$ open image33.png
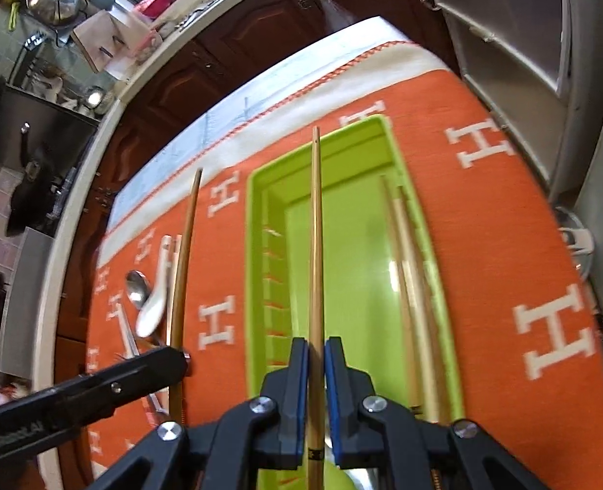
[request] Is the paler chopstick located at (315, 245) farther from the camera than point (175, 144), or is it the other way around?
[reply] Point (175, 144).
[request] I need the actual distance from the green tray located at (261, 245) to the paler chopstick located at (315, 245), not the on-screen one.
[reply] 8.1 cm.
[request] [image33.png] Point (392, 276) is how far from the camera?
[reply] 19.0 cm.
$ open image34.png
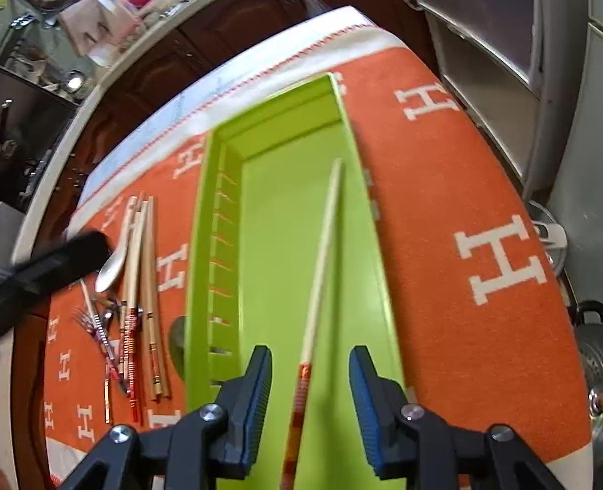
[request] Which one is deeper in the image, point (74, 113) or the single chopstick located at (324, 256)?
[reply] Point (74, 113).
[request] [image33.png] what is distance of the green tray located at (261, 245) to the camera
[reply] 21.8 cm.
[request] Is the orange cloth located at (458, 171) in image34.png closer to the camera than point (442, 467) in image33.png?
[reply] No.
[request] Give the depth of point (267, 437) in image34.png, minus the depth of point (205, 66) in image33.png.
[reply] -66.6 cm.
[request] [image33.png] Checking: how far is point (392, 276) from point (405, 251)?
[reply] 1.9 cm.
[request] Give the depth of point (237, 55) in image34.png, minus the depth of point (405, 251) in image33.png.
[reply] 68.3 cm.
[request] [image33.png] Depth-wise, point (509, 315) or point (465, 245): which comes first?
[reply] Point (509, 315).
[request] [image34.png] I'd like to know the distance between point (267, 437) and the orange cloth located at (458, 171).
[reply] 21.3 cm.
